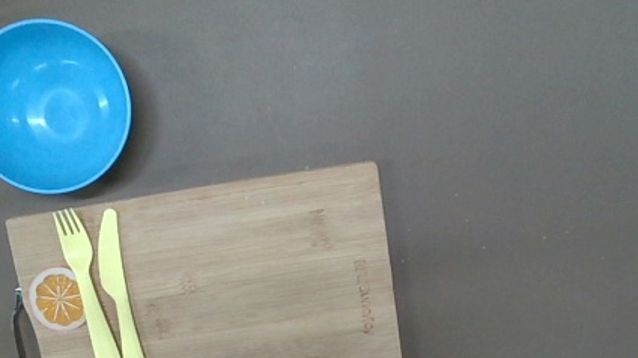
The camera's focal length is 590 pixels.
### The orange located at (53, 292) gets reached by a sideways scan starting at the image centre if the scan goes which way, left or right?
left

### Turning the picture 90 degrees anticlockwise into portrait, which half would hold the orange located at (53, 292), the top or bottom?
bottom

